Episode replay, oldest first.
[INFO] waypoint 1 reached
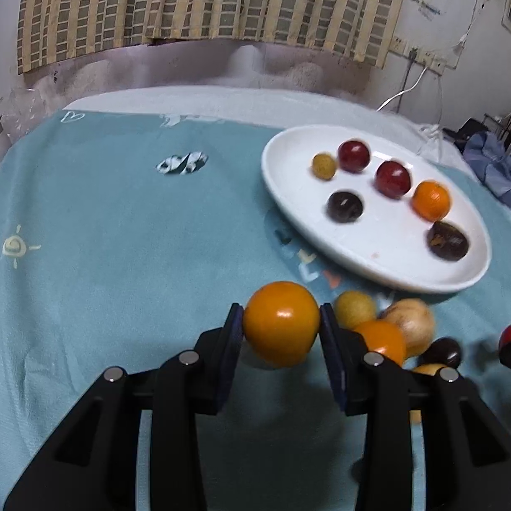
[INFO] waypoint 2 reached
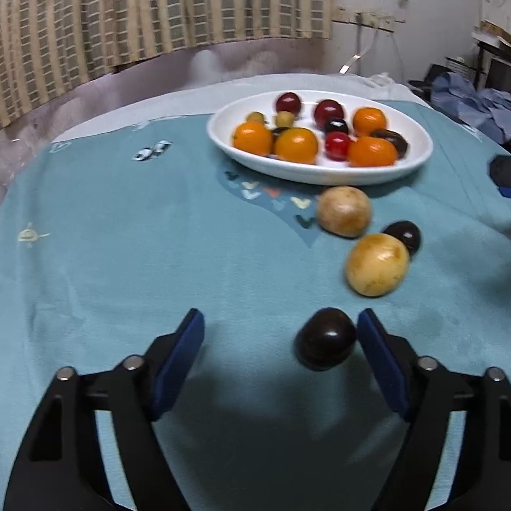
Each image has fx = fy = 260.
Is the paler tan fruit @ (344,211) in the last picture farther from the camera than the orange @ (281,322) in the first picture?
Yes

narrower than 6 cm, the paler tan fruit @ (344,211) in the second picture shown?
Yes

